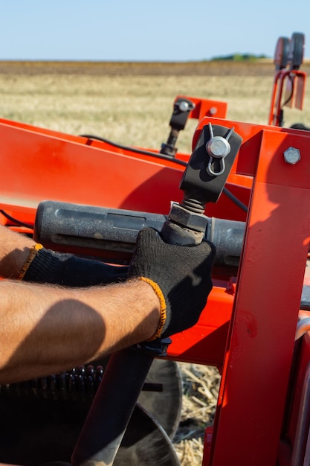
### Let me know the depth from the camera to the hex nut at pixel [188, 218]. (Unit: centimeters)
Approximately 146.5 cm.

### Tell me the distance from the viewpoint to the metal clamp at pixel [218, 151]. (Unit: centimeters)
Approximately 140.4 cm.

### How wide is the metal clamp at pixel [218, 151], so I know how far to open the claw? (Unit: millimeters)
Approximately 34 mm.

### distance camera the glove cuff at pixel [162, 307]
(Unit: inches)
Approximately 57.2 in.

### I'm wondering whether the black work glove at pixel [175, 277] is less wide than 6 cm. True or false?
False.

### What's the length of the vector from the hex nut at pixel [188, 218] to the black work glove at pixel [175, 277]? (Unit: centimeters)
Approximately 9.3 cm.

